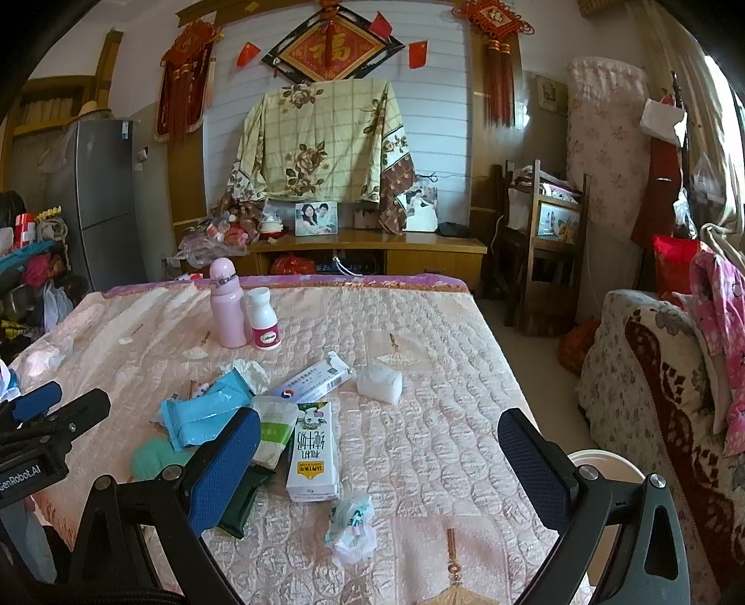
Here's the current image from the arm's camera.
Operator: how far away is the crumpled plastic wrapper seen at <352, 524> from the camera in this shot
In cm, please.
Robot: The estimated depth of the crumpled plastic wrapper seen at <352, 524> from the camera is 19.2 centimeters.
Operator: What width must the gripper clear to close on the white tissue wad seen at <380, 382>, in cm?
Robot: To grasp the white tissue wad seen at <380, 382>, the gripper must open about 6.5 centimeters.
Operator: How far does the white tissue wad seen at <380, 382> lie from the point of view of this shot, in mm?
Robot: From the lens, the white tissue wad seen at <380, 382> is about 355 millimeters away.
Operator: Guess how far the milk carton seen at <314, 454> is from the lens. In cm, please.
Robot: Seen from the camera, the milk carton seen at <314, 454> lies at a depth of 25.0 centimeters.
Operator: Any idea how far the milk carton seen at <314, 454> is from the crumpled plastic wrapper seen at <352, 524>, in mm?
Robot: The distance from the milk carton seen at <314, 454> to the crumpled plastic wrapper seen at <352, 524> is 80 millimeters.
